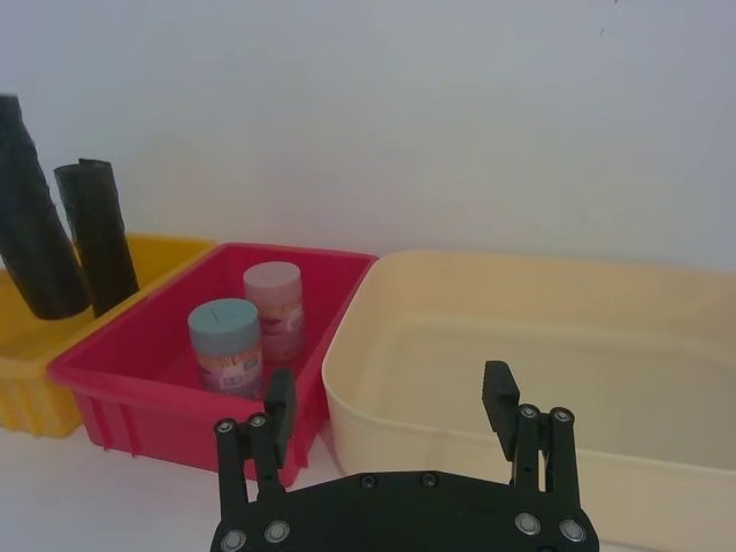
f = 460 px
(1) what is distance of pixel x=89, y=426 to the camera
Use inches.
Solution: 12.4 inches
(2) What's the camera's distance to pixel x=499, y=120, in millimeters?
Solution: 457 millimeters
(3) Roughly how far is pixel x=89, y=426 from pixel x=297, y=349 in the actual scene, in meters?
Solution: 0.170 meters
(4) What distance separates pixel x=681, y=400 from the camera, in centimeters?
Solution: 37.2 centimeters
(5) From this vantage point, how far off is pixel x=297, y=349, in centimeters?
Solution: 41.7 centimeters
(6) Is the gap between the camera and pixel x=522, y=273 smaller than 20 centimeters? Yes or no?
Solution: no
